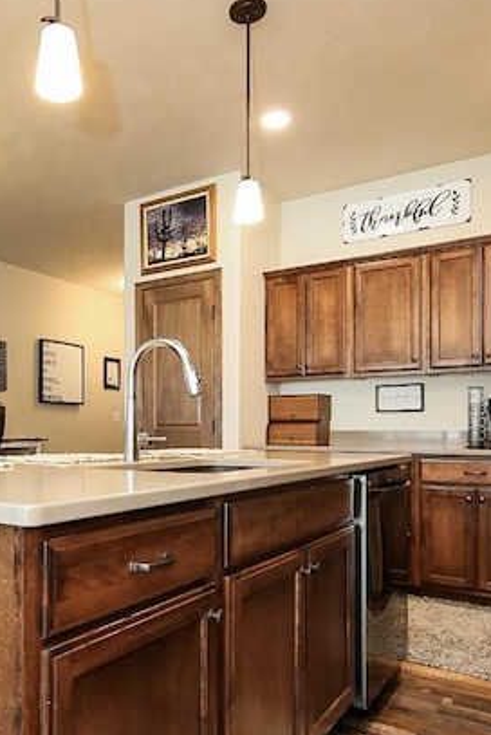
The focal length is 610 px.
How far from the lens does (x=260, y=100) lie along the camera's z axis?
3490 millimetres

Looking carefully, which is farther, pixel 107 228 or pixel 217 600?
pixel 107 228

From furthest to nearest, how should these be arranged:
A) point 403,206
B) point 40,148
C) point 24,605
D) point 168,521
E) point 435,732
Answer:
point 403,206 → point 40,148 → point 435,732 → point 168,521 → point 24,605

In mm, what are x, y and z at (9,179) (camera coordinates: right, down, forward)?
(-1689, -1296, 4158)

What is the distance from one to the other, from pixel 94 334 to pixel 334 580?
19.7 feet

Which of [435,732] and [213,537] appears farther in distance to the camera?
[435,732]

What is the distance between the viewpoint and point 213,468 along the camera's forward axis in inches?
88.1

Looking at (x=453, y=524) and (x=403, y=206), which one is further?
(x=403, y=206)

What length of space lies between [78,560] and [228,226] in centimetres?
376

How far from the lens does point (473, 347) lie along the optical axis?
13.6ft

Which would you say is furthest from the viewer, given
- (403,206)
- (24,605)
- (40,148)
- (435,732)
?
(403,206)

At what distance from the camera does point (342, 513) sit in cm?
199

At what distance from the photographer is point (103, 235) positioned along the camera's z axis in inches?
216

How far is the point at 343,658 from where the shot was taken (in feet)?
6.59

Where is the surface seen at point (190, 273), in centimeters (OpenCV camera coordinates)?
(-46, -65, 450)

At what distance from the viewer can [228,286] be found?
14.4ft

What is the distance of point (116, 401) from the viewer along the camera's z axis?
760 cm

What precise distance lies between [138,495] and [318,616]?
1022 mm

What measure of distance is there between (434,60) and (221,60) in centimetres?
102

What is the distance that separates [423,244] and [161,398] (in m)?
2.10

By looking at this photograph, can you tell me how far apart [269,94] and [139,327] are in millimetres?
1916

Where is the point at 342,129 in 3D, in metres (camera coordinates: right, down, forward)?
(0.50, -1.38, 3.91)

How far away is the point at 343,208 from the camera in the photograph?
4.86m
